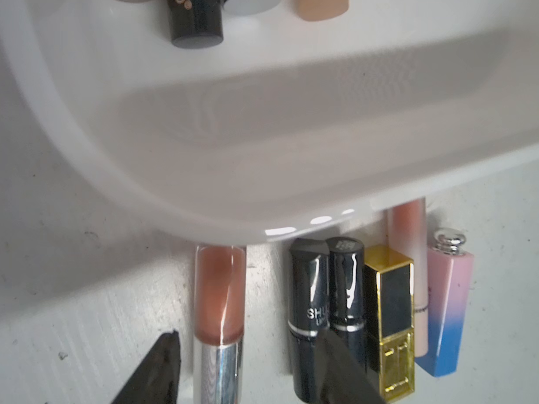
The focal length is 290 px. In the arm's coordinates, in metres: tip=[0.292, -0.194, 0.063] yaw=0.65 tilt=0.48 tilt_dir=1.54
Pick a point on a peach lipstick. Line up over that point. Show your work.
Peach lipstick: at (220, 299)
Where the gripper would land: (210, 289)
Offset right in the picture ≈ 0.004 m
Offset up in the picture ≈ -0.004 m
Picture right, in the arm's axes = (cos(yaw), sin(yaw)) = (cos(0.65), sin(0.65)) = (0.796, 0.605)
Picture up, in the arm's axes = (-sin(yaw), cos(yaw)) = (-0.605, 0.796)
Move = offset right · picture right + offset up · picture up = 0.004 · (0.796, 0.605) + (-0.004) · (-0.605, 0.796) = (0.006, -0.001) m
New position = tip + move = (0.292, -0.194) + (0.006, -0.001) = (0.298, -0.195) m
Length of the move = √(0.006² + (-0.001)²) = 0.006 m
Already lined up (within 0.02 m)? 0.006 < 0.02, so yes
